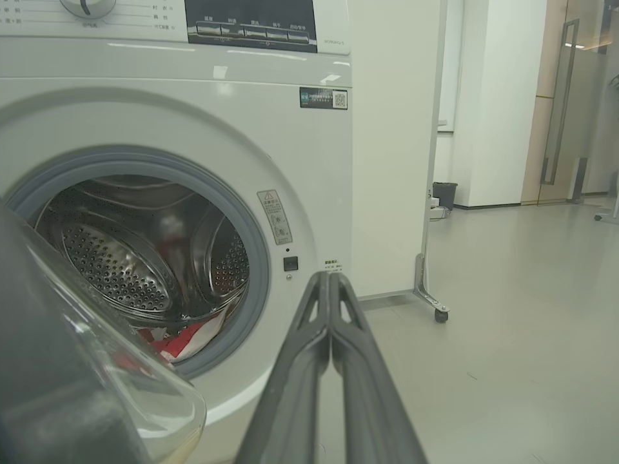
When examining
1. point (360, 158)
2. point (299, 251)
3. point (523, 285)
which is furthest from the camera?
point (523, 285)

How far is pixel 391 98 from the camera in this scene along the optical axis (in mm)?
1048

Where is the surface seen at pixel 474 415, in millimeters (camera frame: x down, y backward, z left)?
(438, -705, -393)

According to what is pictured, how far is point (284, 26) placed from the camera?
13.17 inches

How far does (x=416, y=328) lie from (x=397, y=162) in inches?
23.12

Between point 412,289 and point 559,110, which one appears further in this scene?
point 559,110

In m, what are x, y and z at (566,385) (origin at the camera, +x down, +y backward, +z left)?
(0.427, -0.807, -0.717)

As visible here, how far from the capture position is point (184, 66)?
321 millimetres

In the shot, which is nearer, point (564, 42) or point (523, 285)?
point (523, 285)

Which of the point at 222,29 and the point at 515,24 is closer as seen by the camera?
the point at 222,29

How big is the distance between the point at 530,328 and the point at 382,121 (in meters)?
0.91

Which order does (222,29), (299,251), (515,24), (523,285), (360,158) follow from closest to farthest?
(222,29) < (299,251) < (360,158) < (523,285) < (515,24)

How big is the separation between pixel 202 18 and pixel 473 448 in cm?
86.5

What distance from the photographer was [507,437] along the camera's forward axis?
2.123 ft

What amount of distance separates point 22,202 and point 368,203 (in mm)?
945

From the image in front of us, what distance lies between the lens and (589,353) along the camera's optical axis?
37.34 inches

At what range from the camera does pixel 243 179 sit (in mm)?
392

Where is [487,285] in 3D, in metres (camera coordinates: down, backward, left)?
(0.251, -1.442, -0.847)

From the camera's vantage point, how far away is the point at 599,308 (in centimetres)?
126.2

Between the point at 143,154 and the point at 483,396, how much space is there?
90.6cm

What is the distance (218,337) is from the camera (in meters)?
0.45

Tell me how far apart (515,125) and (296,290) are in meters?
3.68

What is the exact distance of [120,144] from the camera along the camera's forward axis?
32.9 cm
